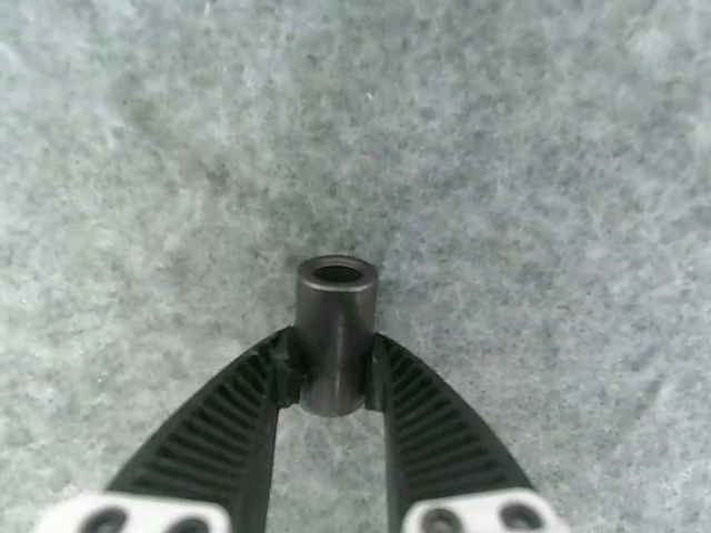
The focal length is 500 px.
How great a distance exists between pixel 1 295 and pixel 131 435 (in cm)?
5.3

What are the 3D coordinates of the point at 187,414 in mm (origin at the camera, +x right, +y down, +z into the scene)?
(-34, 28, 95)

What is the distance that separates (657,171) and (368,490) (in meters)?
0.117

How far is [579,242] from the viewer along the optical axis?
130 mm

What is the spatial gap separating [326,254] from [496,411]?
6.5 centimetres

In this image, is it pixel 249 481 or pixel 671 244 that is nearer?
pixel 249 481

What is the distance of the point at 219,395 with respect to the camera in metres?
0.101

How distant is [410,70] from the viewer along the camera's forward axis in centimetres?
12.1

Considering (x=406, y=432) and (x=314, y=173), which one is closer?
(x=406, y=432)

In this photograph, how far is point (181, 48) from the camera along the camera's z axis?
12.1 cm

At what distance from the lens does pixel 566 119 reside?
4.85 inches

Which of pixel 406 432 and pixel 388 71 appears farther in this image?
pixel 388 71

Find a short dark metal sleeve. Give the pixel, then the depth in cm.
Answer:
(334, 317), 11.2 cm

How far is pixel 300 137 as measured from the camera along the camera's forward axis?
0.125 metres

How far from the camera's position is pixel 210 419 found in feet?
0.313

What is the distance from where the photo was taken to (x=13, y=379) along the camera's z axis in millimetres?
145

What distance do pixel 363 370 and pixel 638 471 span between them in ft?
0.290

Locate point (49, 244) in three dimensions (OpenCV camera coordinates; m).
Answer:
(-0.085, -0.006, 0.135)
